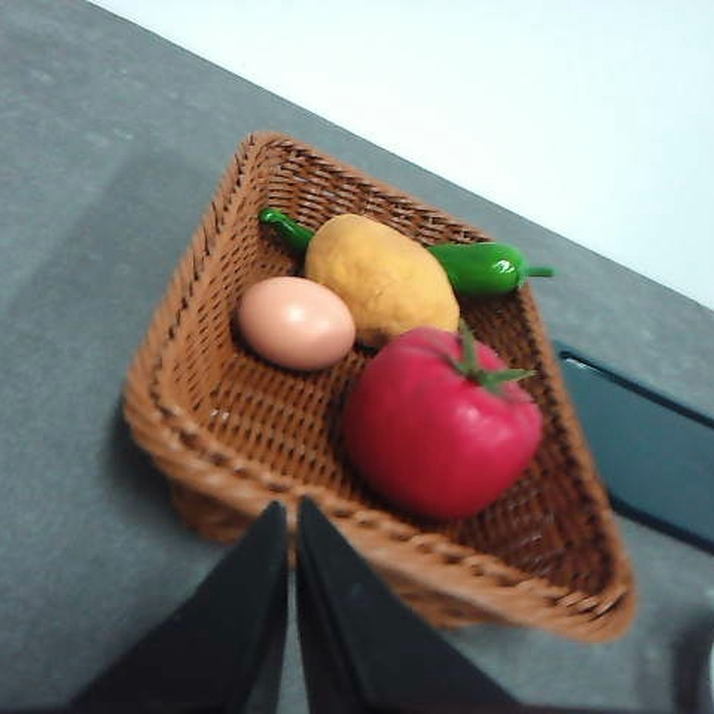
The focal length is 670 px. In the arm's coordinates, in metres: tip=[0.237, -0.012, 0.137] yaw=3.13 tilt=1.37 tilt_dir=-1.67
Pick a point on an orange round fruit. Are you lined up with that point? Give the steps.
Orange round fruit: pixel (381, 277)
Where the gripper would land if it went straight down: below the image
Offset right in the image ~ 0.065 m
Offset up in the image ~ 0.225 m
Image right, in the arm's axes = (cos(yaw), sin(yaw)) = (cos(3.13), sin(3.13)) = (-1.000, 0.012)
Image up, in the arm's axes = (-sin(yaw), cos(yaw)) = (-0.012, -1.000)
Move = offset right * image right + offset up * image up = 0.065 * (-1.000, 0.012) + 0.225 * (-0.012, -1.000) = (-0.068, -0.224) m
Target = tip + move = (0.237, -0.012) + (-0.068, -0.224) = (0.169, -0.236) m
Length of the move = sqrt((-0.068)**2 + (-0.224)**2) = 0.234 m
Lined up (within 0.02 m)? 0.234 >= 0.02, so no
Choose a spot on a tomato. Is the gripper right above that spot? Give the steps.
Tomato: pixel (444, 426)
Where the gripper would land if it went straight down: below the image
Offset right in the image ~ 0.080 m
Offset up in the image ~ 0.114 m
Image right, in the arm's axes = (cos(yaw), sin(yaw)) = (cos(3.13), sin(3.13)) = (-1.000, 0.012)
Image up, in the arm's axes = (-sin(yaw), cos(yaw)) = (-0.012, -1.000)
Move = offset right * image right + offset up * image up = 0.080 * (-1.000, 0.012) + 0.114 * (-0.012, -1.000) = (-0.081, -0.113) m
Target = tip + move = (0.237, -0.012) + (-0.081, -0.113) = (0.156, -0.125) m
Length of the move = sqrt((-0.081)**2 + (-0.113)**2) = 0.139 m
Lined up (within 0.02 m)? 0.139 >= 0.02, so no
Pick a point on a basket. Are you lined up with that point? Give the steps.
Basket: pixel (195, 432)
Where the gripper would land if it went straight down: below the image
Offset right in the image ~ -0.012 m
Offset up in the image ~ 0.074 m
Image right, in the arm's axes = (cos(yaw), sin(yaw)) = (cos(3.13), sin(3.13)) = (-1.000, 0.012)
Image up, in the arm's axes = (-sin(yaw), cos(yaw)) = (-0.012, -1.000)
Move = offset right * image right + offset up * image up = -0.012 * (-1.000, 0.012) + 0.074 * (-0.012, -1.000) = (0.011, -0.074) m
Target = tip + move = (0.237, -0.012) + (0.011, -0.074) = (0.248, -0.086) m
Length of the move = sqrt(0.011**2 + (-0.074)**2) = 0.075 m
Lined up (within 0.02 m)? 0.075 >= 0.02, so no
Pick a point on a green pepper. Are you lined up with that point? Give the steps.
Green pepper: pixel (482, 267)
Where the gripper would land if it went straight down: below the image
Offset right in the image ~ 0.134 m
Offset up in the image ~ 0.278 m
Image right, in the arm's axes = (cos(yaw), sin(yaw)) = (cos(3.13), sin(3.13)) = (-1.000, 0.012)
Image up, in the arm's axes = (-sin(yaw), cos(yaw)) = (-0.012, -1.000)
Move = offset right * image right + offset up * image up = 0.134 * (-1.000, 0.012) + 0.278 * (-0.012, -1.000) = (-0.137, -0.276) m
Target = tip + move = (0.237, -0.012) + (-0.137, -0.276) = (0.100, -0.288) m
Length of the move = sqrt((-0.137)**2 + (-0.276)**2) = 0.308 m
Lined up (within 0.02 m)? 0.308 >= 0.02, so no
